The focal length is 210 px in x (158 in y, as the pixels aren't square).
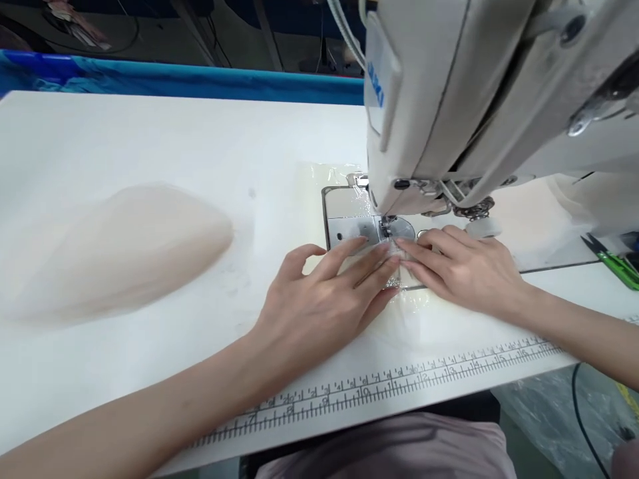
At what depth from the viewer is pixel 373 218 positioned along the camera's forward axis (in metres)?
0.25

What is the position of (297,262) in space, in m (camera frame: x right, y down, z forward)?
(-0.016, 0.024, 0.182)

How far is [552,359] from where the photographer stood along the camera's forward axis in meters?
0.14

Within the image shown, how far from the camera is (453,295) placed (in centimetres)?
16.4

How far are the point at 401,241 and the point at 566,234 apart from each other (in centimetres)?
22.2

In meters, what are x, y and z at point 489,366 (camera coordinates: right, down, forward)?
(0.149, 0.156, 0.156)

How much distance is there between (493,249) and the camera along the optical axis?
155 millimetres

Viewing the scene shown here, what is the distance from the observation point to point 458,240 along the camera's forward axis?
16.3cm

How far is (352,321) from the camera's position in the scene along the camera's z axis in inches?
6.35

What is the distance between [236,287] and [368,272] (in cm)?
12.8

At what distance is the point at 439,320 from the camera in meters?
0.18

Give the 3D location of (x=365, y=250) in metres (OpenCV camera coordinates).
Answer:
(0.048, 0.015, 0.226)

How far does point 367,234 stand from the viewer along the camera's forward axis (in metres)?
0.24

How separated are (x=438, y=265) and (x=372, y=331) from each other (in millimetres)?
102

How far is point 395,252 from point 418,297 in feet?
0.22

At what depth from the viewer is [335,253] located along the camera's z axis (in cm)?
18.2
